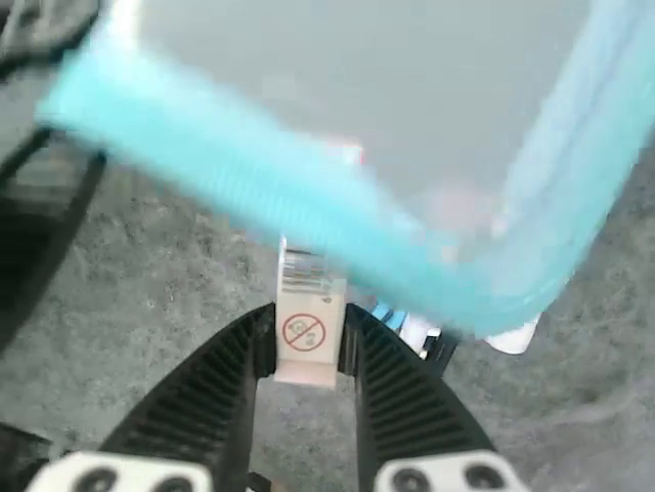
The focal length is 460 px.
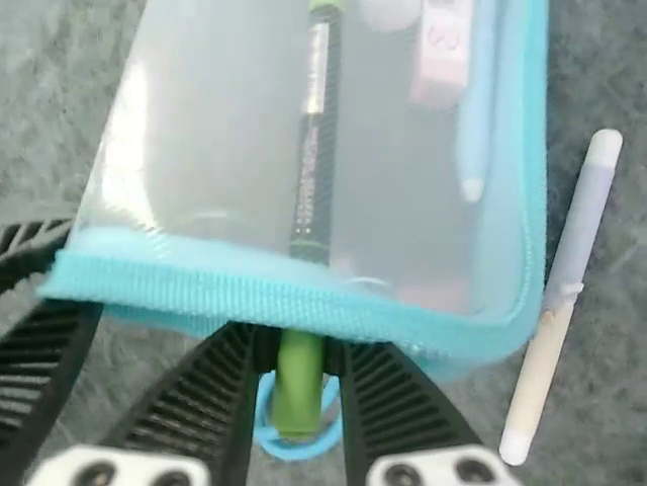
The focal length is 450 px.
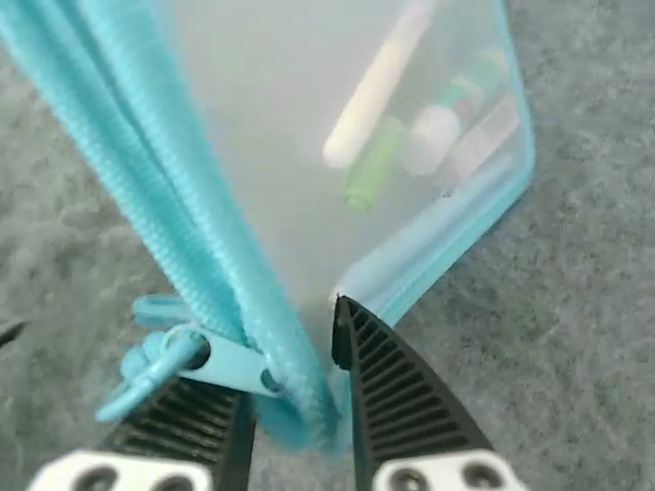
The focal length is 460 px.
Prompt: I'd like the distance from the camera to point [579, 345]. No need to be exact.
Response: 23 centimetres

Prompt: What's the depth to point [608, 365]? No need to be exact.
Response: 23 centimetres

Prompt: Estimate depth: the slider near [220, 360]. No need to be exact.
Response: 9 centimetres

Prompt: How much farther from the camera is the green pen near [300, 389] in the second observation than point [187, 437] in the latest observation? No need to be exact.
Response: 3 centimetres

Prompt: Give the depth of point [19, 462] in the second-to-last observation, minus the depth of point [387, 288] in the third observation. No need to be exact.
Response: -9 centimetres

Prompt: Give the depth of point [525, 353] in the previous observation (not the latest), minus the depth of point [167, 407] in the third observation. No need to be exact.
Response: 11 centimetres

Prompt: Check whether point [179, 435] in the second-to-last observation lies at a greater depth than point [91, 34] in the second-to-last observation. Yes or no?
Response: no

